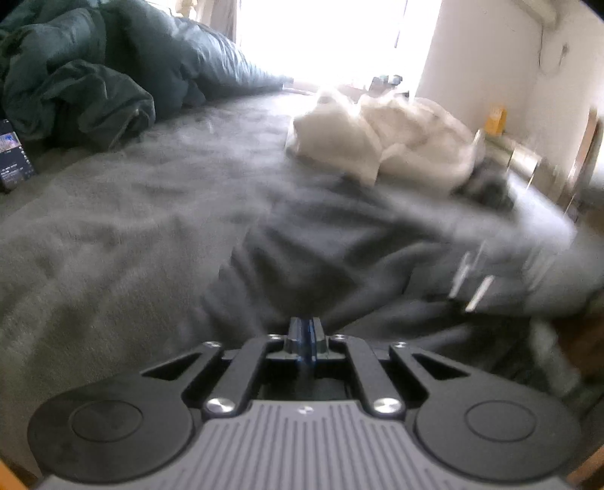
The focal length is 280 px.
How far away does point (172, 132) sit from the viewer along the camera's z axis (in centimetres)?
44.3

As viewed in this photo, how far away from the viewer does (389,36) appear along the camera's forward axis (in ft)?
6.435

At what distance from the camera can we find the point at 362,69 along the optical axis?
2.153 meters

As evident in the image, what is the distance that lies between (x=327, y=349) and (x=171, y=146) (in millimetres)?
413

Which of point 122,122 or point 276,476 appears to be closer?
point 276,476

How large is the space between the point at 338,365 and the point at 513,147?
241.4 cm

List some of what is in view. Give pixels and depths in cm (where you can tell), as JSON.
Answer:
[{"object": "grey fleece bedspread", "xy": [113, 234], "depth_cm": 18.8}, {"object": "dark grey soft fabric garment", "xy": [339, 259]}]

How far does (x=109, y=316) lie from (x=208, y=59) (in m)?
0.627

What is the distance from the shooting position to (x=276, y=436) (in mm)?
51

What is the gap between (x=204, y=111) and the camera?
23.99 inches

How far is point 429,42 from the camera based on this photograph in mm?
1680

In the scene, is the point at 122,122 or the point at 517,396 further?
the point at 122,122

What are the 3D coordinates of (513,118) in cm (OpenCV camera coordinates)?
(194.6, -132.7, 187.6)

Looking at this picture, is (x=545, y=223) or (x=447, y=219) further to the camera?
(x=545, y=223)

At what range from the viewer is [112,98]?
12.13 inches

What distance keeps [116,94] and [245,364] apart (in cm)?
46.5

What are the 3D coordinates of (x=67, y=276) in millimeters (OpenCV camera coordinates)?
(-163, 12, 142)

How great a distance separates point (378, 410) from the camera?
5.8 cm
